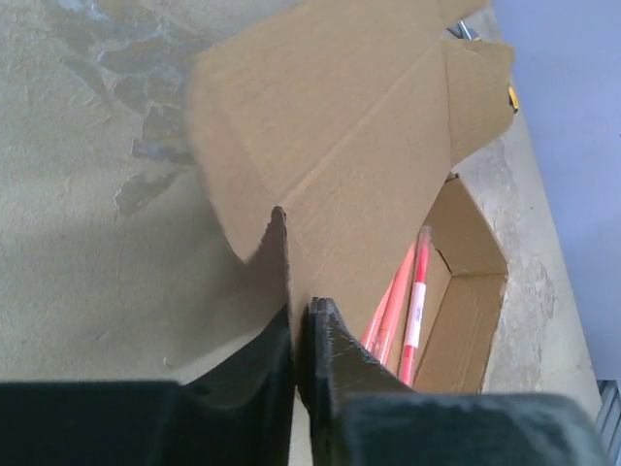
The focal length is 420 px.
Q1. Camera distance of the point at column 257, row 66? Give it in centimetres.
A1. 13.2 centimetres.

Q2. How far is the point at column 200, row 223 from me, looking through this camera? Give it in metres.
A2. 0.210 metres.

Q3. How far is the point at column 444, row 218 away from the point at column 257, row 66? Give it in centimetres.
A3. 22.9 centimetres.

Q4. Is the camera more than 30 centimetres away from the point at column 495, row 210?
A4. Yes.

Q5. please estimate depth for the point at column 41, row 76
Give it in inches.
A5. 6.9 inches.

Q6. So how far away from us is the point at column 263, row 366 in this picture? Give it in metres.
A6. 0.090 metres.

